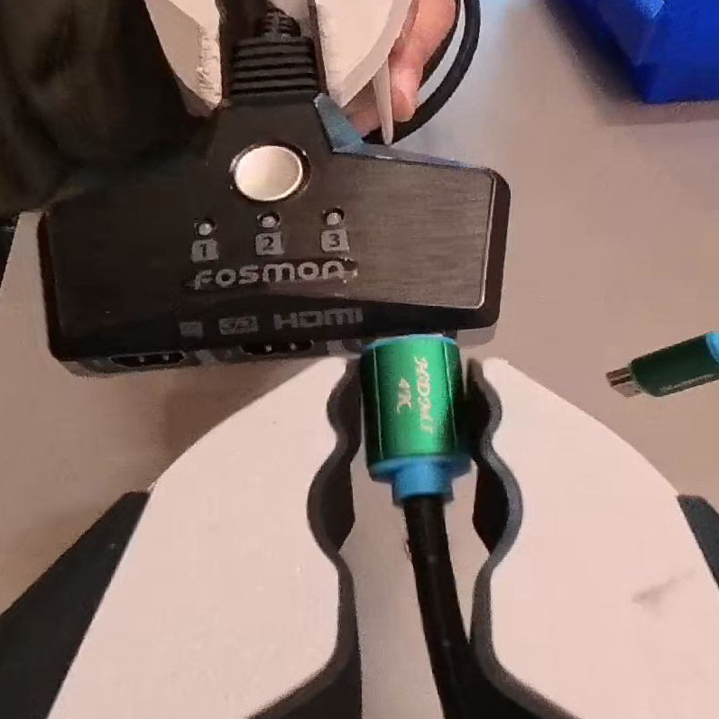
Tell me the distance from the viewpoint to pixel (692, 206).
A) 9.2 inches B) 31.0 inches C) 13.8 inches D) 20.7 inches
C) 13.8 inches

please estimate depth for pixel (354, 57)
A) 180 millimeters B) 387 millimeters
A) 180 millimeters

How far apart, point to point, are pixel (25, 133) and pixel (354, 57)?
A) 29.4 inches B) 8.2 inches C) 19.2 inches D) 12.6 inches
B) 8.2 inches

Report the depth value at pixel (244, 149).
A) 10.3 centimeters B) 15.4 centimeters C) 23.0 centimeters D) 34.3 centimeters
B) 15.4 centimeters

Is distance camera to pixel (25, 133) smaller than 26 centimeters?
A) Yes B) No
B) No

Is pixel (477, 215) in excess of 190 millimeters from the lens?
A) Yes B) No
B) No

